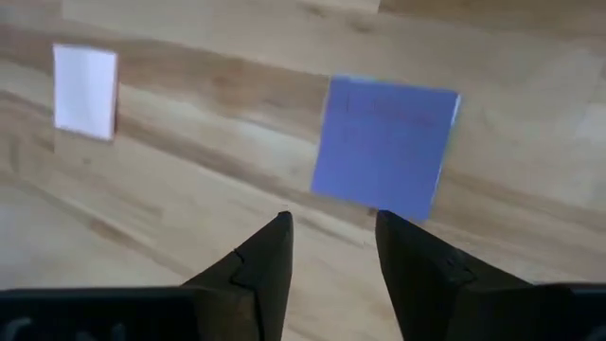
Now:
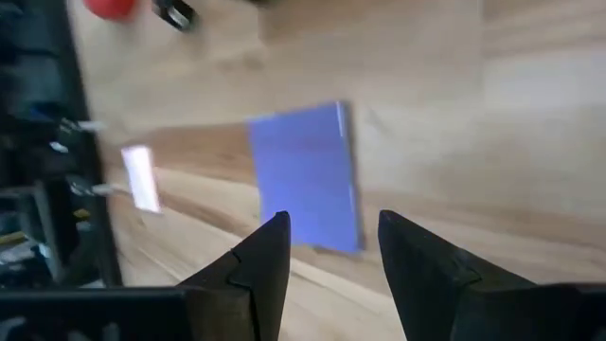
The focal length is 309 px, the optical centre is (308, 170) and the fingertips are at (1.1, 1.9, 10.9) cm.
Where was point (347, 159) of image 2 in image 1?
[446, 143]
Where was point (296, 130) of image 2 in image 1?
[396, 103]
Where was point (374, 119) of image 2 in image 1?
[483, 117]
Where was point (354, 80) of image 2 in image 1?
[471, 82]
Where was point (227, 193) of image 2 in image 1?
[258, 141]
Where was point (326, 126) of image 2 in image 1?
[437, 110]
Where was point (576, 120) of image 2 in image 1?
out of view
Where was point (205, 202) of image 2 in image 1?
[209, 142]
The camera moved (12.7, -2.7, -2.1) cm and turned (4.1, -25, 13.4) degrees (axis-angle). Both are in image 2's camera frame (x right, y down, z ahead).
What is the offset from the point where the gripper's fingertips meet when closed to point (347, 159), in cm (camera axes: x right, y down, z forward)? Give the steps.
Match in image 1: (446, 143)
Lens distortion: small
Without the rotation = (446, 143) rotated by (-4.1, 25, -13.4) degrees = (647, 97)
Shift in x = 647 - 347 = 300 px
Pixels from centre = 647 - 308 = 339 px
Depth = (focal length · move right - pixels from centre · move ahead) / shift = (309 · 12.7 - 339 · (-2.1)) / 300 = (3924.3 - (-711.9)) / 300 = 4636.2 / 300 = 15.5 cm
Right of the camera = (x - centre x) · depth / focal length = (347 - 308) · 15.5 / 309 = 2.0 cm
Down from the camera = (y - centre y) · depth / focal length = (159 - 170) · 15.5 / 309 = -0.6 cm
Offset = (right, down, depth) - fingertips = (2.0, -0.6, 15.5) - (1.1, 1.9, 10.9) = (0.9, -2.5, 4.6) cm
Between the fingers? no
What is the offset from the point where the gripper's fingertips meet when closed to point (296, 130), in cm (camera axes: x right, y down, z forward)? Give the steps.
Match in image 1: (396, 103)
Lens distortion: small
Without the rotation = (396, 103) rotated by (-4.1, 25, -13.4) degrees = (548, 71)
Shift in x = 548 - 296 = 252 px
Pixels from centre = 548 - 308 = 240 px
Depth = (focal length · move right - pixels from centre · move ahead) / shift = (309 · 12.7 - 240 · (-2.1)) / 252 = (3924.3 - (-504)) / 252 = 4428.3 / 252 = 17.6 cm
Right of the camera = (x - centre x) · depth / focal length = (296 - 308) · 17.6 / 309 = -0.7 cm
Down from the camera = (y - centre y) · depth / focal length = (130 - 170) · 17.6 / 309 = -2.3 cm
Offset = (right, down, depth) - fingertips = (-0.7, -2.3, 17.6) - (1.1, 1.9, 10.9) = (-1.8, -4.2, 6.7) cm
Between the fingers? no
